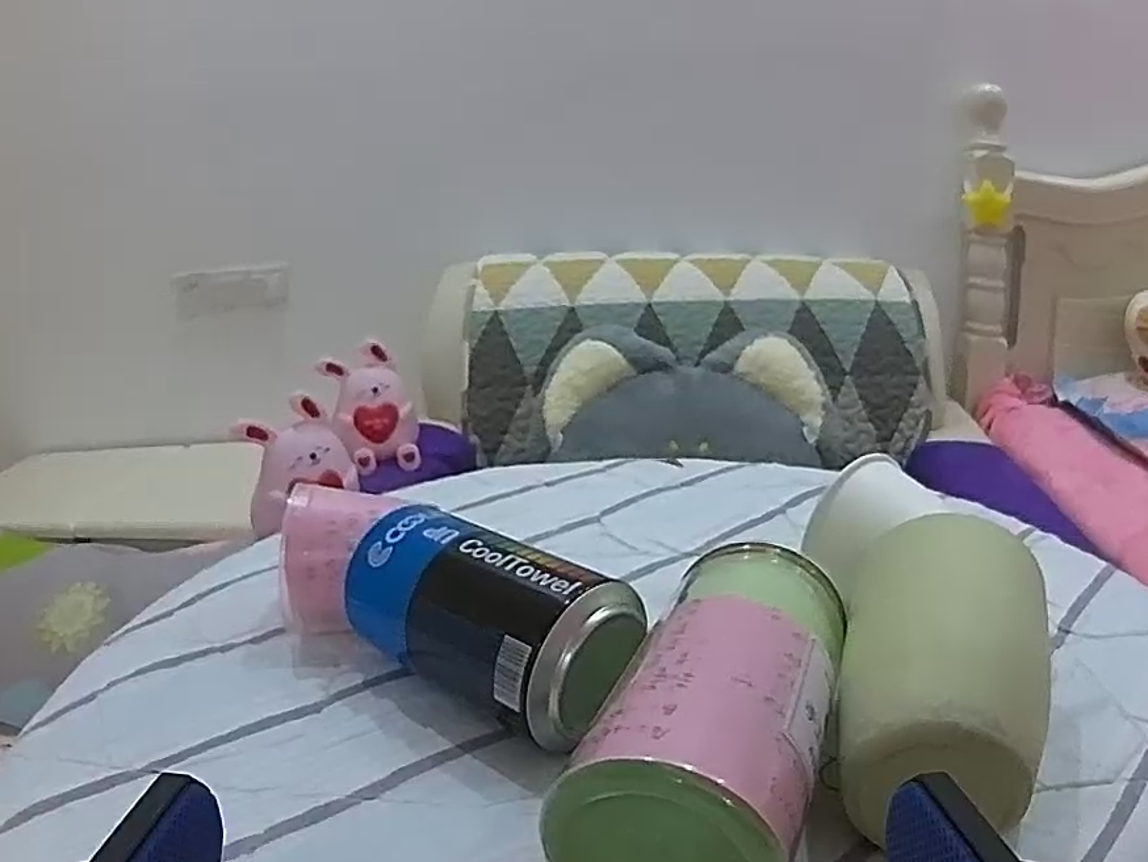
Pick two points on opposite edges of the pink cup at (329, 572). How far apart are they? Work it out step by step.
Actual size ≈ 6.3 cm
Opposite edges: (318, 633), (345, 491)
Size in pixels = √((345 − 318)² + (633 − 491)²) = 145 px
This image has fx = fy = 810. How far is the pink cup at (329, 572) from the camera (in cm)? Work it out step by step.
Depth = focal length × actual size / size in pixels = 810 × 6.3 / 145 = 35.2 cm
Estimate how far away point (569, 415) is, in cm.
102.7
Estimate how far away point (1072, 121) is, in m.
0.980
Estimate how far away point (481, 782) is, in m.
0.268
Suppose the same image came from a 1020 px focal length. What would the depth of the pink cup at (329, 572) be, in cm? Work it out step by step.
Depth = focal length × actual size / size in pixels = 1020 × 6.3 / 145 = 44.3 cm
